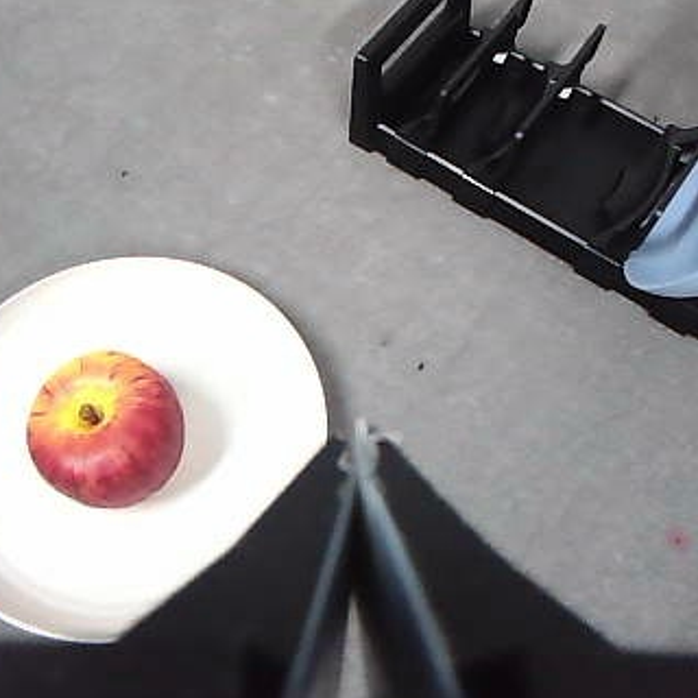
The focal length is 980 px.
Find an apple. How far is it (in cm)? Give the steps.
Pixel: (105, 424)
Edges: (37, 395), (176, 464)
Size in the image = sqrt((176 - 37)^2 + (464 - 395)^2) = 155 px
Actual size: about 7.2 cm
Depth = focal length * actual size / size in the image = 980 * 7.2 / 155 = 45.5 cm
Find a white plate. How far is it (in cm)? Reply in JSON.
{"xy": [73, 570], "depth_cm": 47.1}
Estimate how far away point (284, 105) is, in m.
0.63
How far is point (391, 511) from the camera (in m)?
0.10
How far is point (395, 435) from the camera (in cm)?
52.4
